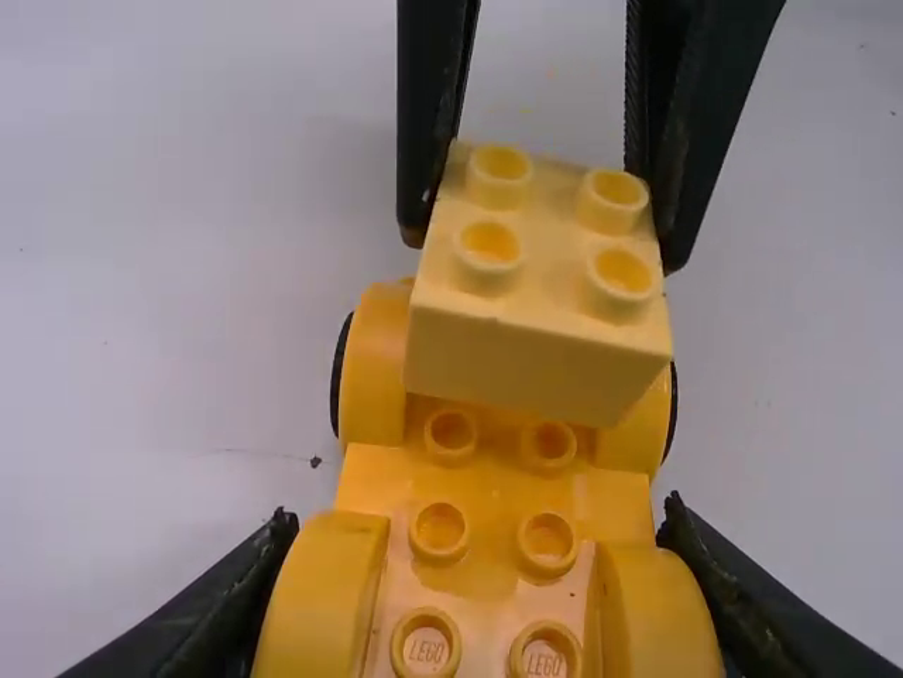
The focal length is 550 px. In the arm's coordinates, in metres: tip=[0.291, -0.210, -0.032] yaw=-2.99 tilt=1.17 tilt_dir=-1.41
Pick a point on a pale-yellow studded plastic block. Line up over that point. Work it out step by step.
Pale-yellow studded plastic block: at (536, 355)
Going straight down, the gripper lands at: (466, 544)
Offset right in the picture: about 0.010 m
Offset up in the picture: about 0.010 m
Picture right, in the arm's axes = (cos(yaw), sin(yaw)) = (cos(-2.99), sin(-2.99)) = (-0.989, -0.151)
Picture up, in the arm's axes = (-sin(yaw), cos(yaw)) = (0.151, -0.989)
Move = offset right * picture right + offset up * picture up = 0.010 * (-0.989, -0.151) + 0.010 * (0.151, -0.989) = (-0.008, -0.011) m
Goal = tip + move = (0.291, -0.210) + (-0.008, -0.011) = (0.283, -0.221) m
Distance to move = sqrt((-0.008)^2 + (-0.011)^2) = 0.014 m
Lined up before moving (within 0.02 m)? 0.014 < 0.02, so yes
